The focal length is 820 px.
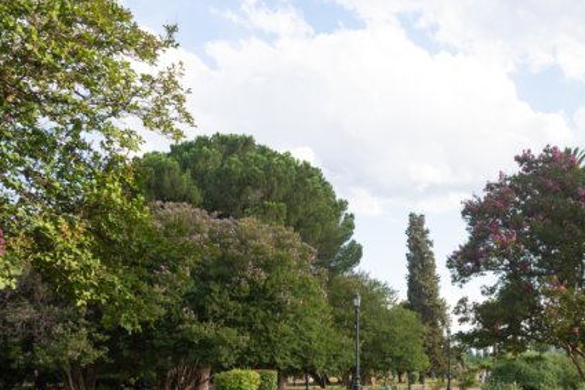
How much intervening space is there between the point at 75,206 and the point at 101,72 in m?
1.52

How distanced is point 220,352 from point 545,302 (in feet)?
66.8

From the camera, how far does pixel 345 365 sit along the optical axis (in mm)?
42402

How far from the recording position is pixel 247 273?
32854mm

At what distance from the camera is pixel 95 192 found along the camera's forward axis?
8.96m

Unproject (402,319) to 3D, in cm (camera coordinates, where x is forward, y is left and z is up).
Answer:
(4777, -645, -731)

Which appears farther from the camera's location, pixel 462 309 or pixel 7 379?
pixel 7 379

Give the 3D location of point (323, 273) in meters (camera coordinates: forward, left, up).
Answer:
(40.67, -1.56, -3.89)

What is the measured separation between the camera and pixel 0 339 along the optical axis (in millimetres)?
32586

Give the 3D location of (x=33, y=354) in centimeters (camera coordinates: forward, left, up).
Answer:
(3285, 977, -617)

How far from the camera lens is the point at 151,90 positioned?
1041 cm

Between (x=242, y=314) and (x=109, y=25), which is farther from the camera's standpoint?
(x=242, y=314)

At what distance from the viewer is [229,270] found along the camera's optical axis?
33.2 meters

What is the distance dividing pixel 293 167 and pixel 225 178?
448 centimetres

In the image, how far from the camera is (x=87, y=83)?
9170mm

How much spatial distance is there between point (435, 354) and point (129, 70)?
195 ft

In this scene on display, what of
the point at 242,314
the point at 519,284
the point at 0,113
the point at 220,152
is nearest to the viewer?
the point at 0,113

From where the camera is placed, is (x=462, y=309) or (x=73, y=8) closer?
(x=73, y=8)

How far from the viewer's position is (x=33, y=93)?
9.05 metres

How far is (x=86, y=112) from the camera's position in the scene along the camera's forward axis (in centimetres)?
905

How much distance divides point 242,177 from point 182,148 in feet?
15.1

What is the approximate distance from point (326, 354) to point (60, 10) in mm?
29527

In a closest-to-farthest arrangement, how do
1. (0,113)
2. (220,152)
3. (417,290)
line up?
(0,113), (220,152), (417,290)
